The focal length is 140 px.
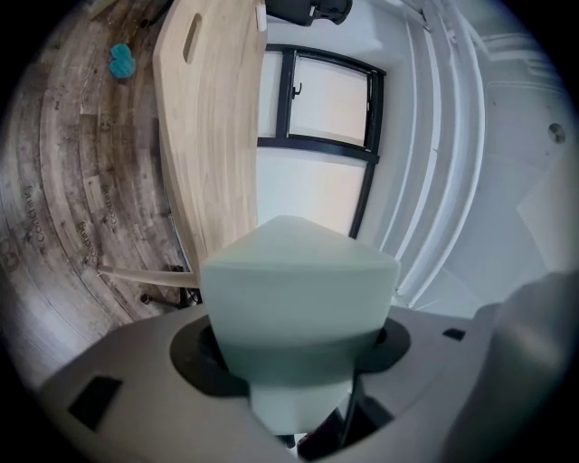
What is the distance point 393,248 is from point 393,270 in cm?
139.1

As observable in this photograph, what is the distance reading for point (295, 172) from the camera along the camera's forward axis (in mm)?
1093

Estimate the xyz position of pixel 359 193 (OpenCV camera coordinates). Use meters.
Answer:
(0.670, -0.355, 1.211)

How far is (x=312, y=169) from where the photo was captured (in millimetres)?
1092

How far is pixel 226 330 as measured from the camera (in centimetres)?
5.1

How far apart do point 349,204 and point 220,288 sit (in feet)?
4.520

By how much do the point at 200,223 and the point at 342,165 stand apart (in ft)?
3.936

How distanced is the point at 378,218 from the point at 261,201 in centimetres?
103.1

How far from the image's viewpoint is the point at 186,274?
339mm

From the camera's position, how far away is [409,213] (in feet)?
3.007

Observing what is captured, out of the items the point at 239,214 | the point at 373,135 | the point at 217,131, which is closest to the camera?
the point at 217,131

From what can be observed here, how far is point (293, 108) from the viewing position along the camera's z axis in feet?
2.798

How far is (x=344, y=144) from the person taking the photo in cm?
95.7

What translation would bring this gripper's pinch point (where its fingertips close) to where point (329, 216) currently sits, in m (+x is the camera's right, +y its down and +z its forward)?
(0.378, -0.191, 1.185)

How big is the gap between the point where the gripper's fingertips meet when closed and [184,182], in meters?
0.226

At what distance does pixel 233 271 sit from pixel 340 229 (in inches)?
56.35

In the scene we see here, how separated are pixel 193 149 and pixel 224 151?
146 mm

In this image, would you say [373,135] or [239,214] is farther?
[373,135]

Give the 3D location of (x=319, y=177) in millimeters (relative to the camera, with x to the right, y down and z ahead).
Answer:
(257, -461, 1125)

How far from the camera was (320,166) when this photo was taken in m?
1.087

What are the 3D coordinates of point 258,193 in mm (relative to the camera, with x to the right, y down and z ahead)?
(-276, -320, 1149)

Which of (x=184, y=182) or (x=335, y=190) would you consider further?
(x=335, y=190)

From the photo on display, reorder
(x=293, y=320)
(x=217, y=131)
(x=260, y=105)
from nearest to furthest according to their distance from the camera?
(x=293, y=320) → (x=217, y=131) → (x=260, y=105)

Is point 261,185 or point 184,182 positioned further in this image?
point 261,185

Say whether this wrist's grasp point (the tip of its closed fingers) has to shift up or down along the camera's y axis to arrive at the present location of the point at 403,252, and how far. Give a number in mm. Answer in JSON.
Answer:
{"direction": "down", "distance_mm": 130}

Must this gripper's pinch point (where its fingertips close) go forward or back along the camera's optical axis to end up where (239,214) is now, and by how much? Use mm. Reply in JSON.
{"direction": "forward", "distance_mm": 389}

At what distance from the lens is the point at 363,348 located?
0.178 feet
